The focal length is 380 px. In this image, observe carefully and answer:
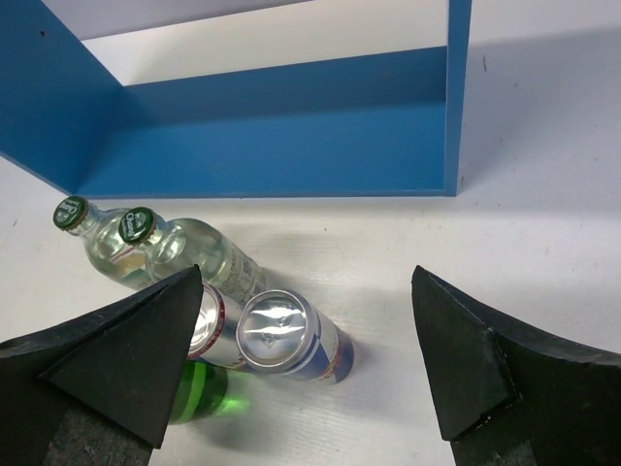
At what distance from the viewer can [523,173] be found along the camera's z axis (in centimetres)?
36.9

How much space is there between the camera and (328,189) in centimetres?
41.3

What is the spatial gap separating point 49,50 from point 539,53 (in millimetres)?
592

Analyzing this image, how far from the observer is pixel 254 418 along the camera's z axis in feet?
1.123

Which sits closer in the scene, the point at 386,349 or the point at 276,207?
the point at 386,349

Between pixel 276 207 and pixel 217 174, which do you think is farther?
pixel 217 174

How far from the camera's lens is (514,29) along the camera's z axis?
446 mm

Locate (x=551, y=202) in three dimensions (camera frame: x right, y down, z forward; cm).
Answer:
(21.5, -2.6, 35.0)

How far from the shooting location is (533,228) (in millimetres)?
345

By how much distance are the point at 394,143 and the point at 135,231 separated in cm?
27.7

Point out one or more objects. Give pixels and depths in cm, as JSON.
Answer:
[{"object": "cans", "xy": [282, 335], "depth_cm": 22.6}]

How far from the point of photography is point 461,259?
35.1cm

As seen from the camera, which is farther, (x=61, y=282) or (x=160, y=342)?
(x=61, y=282)

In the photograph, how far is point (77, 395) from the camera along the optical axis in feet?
0.250

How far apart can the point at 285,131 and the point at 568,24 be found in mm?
344

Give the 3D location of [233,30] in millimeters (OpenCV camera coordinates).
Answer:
(-134, -315, 597)

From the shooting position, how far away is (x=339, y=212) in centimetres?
40.8

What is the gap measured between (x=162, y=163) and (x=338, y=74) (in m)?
0.256
